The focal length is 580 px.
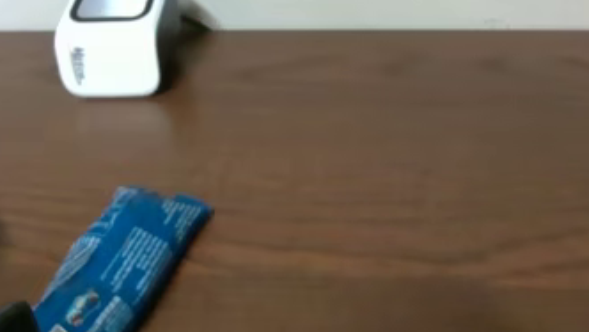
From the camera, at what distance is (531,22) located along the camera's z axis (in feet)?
1.80

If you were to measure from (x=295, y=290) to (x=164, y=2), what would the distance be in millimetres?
288

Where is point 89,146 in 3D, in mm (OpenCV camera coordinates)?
(-153, -15, 440)

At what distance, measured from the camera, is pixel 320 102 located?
0.47 m

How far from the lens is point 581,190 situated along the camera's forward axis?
356mm

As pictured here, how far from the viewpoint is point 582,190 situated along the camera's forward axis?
35.6 centimetres

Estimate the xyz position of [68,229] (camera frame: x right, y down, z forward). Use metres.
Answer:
(-0.140, 0.039, 0.366)

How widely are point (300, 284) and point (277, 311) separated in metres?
0.02

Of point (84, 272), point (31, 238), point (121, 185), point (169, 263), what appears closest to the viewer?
point (84, 272)

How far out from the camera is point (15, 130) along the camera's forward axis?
0.47 metres

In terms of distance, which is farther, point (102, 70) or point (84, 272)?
point (102, 70)

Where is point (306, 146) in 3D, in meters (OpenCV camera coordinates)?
(0.009, -0.015, 0.420)

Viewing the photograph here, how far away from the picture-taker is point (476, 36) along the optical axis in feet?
1.80

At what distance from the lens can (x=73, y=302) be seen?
10.76 inches

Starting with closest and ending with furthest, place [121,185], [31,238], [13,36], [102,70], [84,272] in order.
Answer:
[84,272], [31,238], [121,185], [102,70], [13,36]

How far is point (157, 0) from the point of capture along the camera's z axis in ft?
1.58

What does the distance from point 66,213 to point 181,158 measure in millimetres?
84

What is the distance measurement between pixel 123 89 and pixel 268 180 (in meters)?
0.17

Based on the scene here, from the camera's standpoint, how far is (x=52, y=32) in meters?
0.63

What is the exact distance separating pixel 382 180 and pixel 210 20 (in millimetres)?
309

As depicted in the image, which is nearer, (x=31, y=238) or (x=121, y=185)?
(x=31, y=238)

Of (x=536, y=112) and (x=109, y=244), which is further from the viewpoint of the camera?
(x=536, y=112)

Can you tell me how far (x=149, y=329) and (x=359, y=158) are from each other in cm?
17.9
